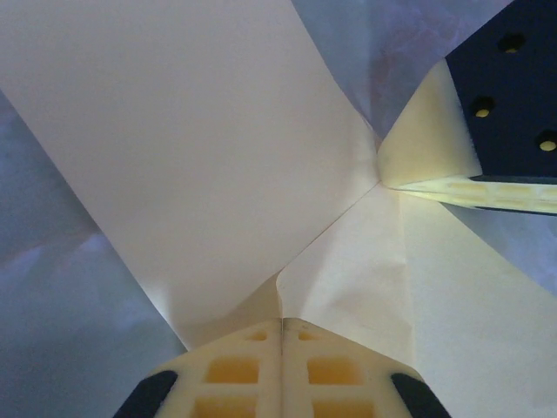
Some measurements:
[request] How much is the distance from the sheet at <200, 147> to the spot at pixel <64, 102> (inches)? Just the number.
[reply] 1.6
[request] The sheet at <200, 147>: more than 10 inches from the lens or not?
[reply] no
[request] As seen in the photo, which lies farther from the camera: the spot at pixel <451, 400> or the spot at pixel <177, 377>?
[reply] spot at pixel <451, 400>
